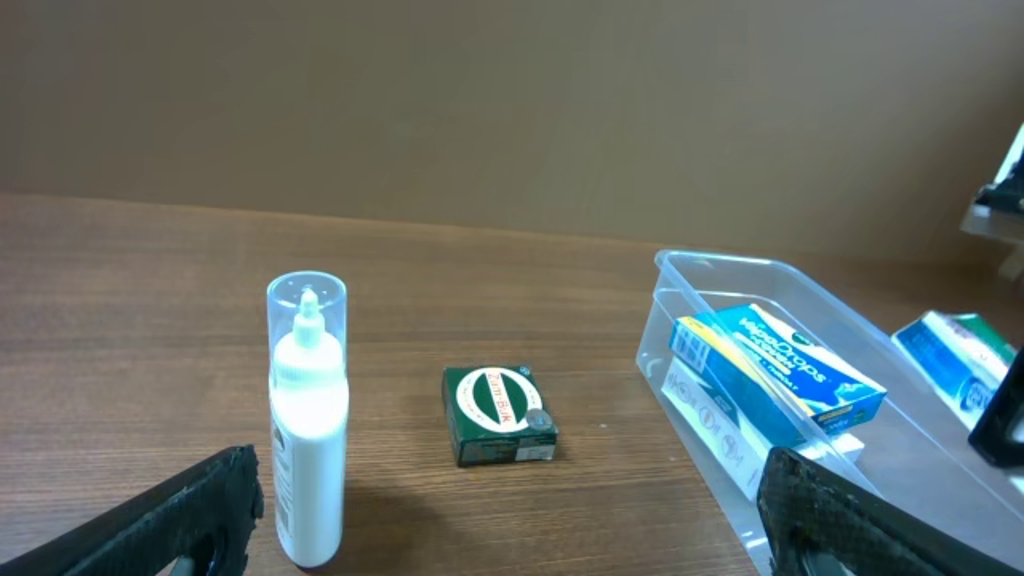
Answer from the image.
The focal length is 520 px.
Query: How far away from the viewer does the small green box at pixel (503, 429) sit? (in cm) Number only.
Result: 31.4
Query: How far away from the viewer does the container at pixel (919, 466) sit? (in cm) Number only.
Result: 31.5
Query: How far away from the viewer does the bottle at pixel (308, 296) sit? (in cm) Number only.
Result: 20.0
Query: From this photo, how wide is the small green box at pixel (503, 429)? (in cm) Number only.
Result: 6.1
